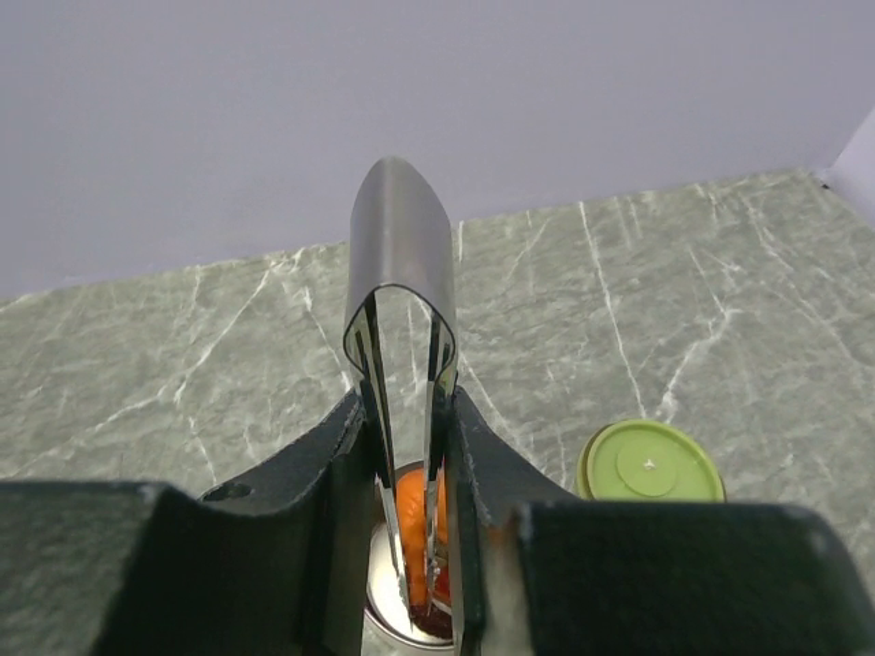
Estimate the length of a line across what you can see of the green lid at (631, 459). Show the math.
True size ≈ 10.4 cm
Endpoints: (580, 459), (711, 461)
Size in pixels = √((711 - 580)² + (461 - 459)²) = 131 px
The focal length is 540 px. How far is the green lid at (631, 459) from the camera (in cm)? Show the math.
Depth = focal length × true size / size in pixels = 540 × 10.4 / 131 = 42.9 cm
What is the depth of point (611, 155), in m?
0.601
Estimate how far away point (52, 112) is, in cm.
41.4
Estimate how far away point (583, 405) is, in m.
0.467
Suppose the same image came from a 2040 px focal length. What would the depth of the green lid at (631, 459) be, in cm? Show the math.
Depth = focal length × true size / size in pixels = 2040 × 10.4 / 131 = 162.0 cm
